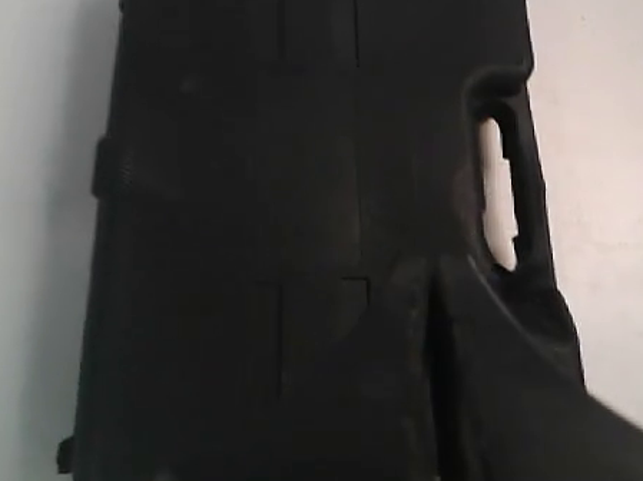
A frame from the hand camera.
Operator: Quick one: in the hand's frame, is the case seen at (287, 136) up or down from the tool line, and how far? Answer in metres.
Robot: down by 0.036m
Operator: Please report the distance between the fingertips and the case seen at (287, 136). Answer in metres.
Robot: approximately 0.214m
